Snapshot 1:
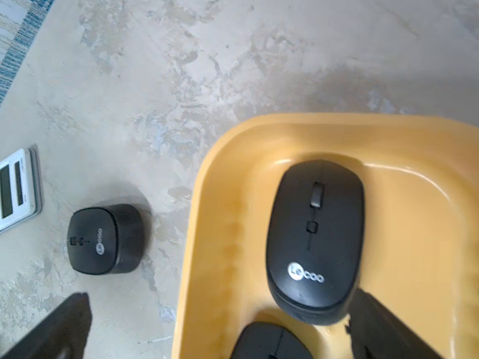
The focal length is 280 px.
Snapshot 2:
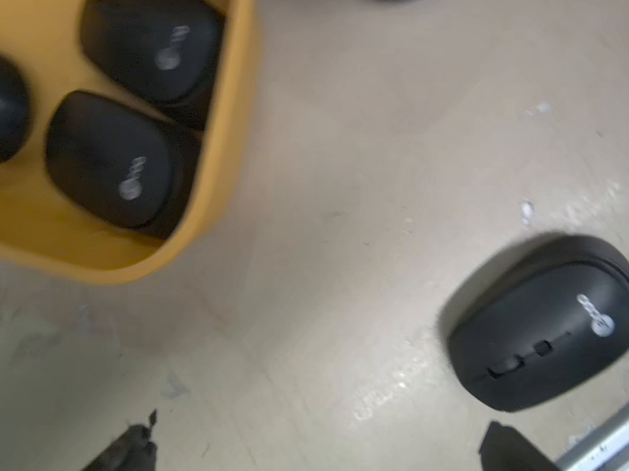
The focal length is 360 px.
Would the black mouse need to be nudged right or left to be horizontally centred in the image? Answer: left
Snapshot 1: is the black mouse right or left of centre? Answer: right
